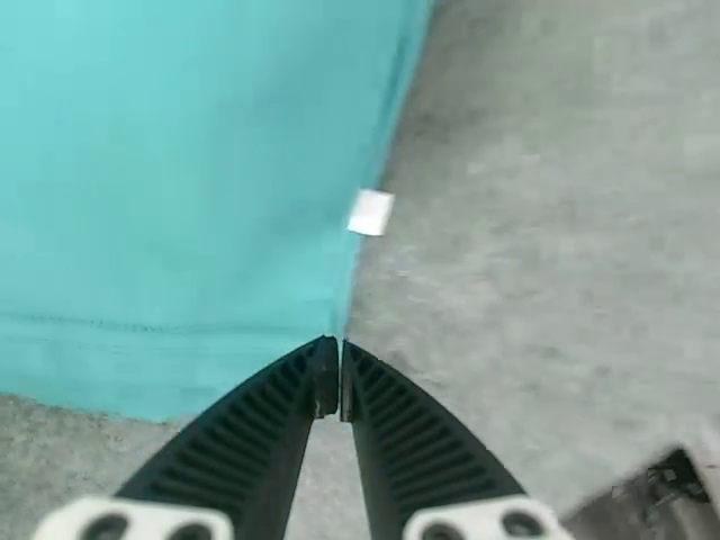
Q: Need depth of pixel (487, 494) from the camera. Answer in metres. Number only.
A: 0.084
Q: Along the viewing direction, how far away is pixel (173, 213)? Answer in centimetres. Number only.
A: 15.6
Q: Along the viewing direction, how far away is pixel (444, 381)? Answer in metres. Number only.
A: 0.198
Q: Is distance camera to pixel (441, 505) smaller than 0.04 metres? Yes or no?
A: no
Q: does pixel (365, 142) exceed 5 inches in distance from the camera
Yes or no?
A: yes
